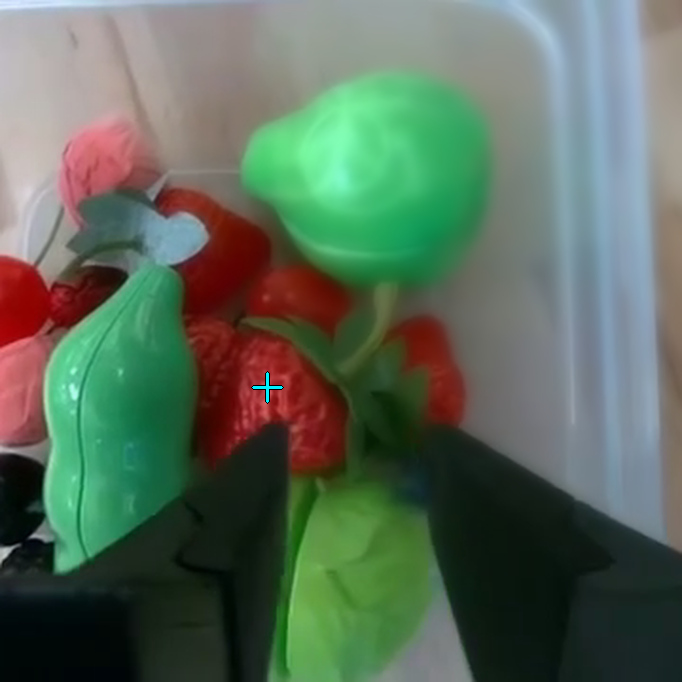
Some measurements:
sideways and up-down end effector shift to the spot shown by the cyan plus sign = left: 0.02 m; up: 0.00 m
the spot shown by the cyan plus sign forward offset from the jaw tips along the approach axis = 0.02 m
